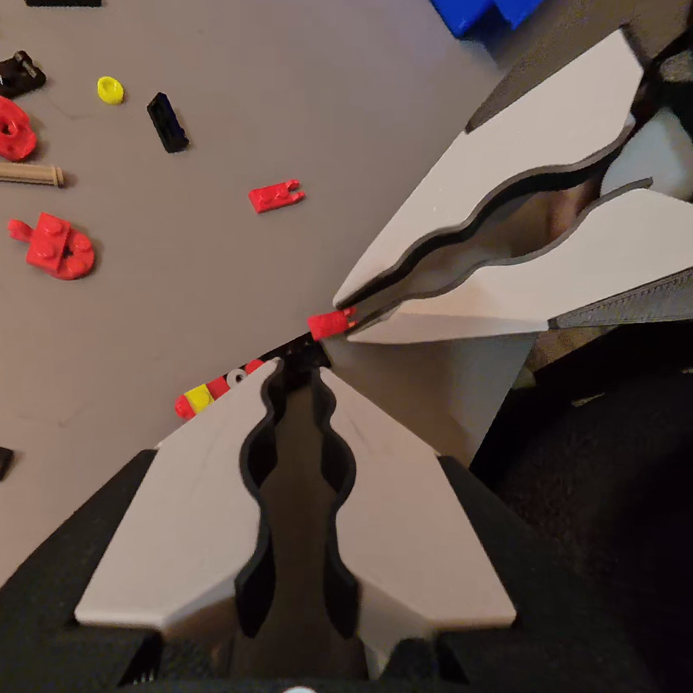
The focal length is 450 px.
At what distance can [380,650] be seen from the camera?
6.7 centimetres

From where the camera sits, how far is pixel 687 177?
14.5 cm

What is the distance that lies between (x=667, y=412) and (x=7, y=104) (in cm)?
27.2

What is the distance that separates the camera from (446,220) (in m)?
0.147

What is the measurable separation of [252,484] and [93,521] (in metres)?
0.029

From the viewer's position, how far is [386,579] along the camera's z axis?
0.216 feet

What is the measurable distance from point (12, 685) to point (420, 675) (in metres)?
0.052

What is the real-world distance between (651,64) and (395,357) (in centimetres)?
11.4

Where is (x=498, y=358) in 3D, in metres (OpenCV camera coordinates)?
(0.075, 0.009, 0.234)

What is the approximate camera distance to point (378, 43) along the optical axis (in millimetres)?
245

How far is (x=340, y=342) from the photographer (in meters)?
0.184

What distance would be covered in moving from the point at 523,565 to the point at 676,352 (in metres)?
0.308

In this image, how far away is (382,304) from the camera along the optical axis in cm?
19.9

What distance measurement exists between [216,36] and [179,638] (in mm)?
212

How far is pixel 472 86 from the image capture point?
28.0cm

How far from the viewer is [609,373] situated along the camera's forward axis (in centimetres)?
35.5

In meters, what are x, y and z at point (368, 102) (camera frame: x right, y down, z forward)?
(0.008, -0.109, 0.230)

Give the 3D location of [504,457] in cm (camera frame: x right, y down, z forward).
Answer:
(7.2, 5.4, 20.9)
